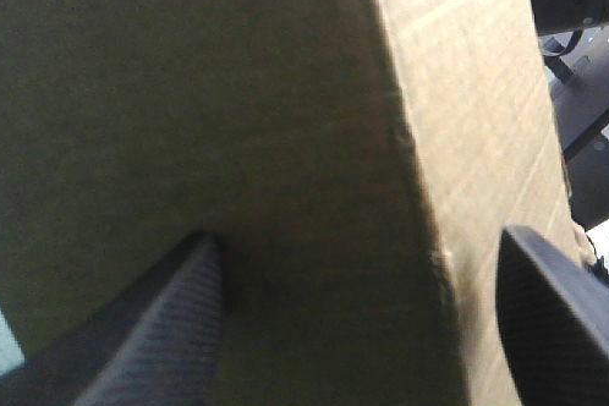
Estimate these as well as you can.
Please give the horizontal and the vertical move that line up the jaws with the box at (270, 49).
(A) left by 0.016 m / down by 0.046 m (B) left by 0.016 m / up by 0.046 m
(B) left by 0.016 m / up by 0.046 m
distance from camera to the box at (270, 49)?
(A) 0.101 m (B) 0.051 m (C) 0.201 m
(A) 0.101 m
